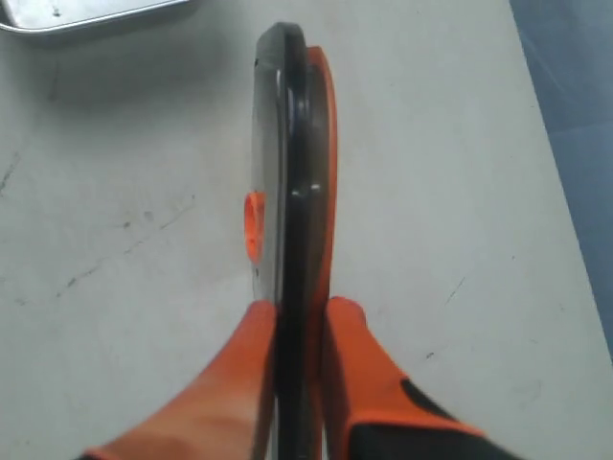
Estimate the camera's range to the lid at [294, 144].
10 cm.
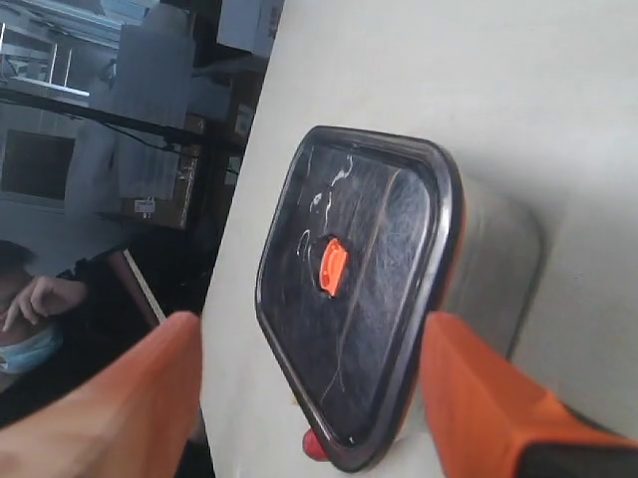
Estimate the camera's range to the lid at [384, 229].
23 cm.
